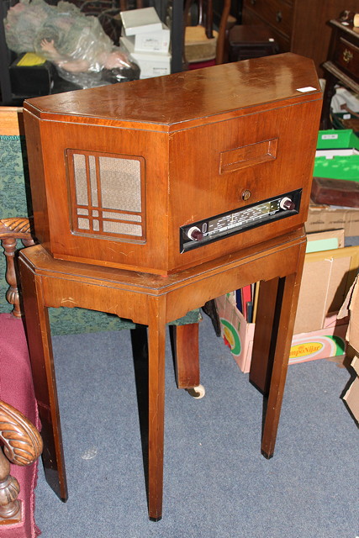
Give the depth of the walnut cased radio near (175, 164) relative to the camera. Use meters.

From the viewpoint of this photo, the walnut cased radio near (175, 164) is 1.94 metres away.

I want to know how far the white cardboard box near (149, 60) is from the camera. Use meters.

In this image, the depth of the white cardboard box near (149, 60) is roughly 4.11 metres.

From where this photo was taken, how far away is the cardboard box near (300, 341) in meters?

The cardboard box near (300, 341) lies at roughly 3.04 metres from the camera.

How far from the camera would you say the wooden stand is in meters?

The wooden stand sits 2.10 metres from the camera.

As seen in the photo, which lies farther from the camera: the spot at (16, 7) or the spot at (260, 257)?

Out of the spot at (16, 7) and the spot at (260, 257), the one further from the camera is the spot at (16, 7).

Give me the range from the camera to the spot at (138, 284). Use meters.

From the lens, the spot at (138, 284) is about 2.07 metres away.

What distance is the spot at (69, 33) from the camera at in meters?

Along the camera's viewing axis, the spot at (69, 33) is 4.03 metres out.

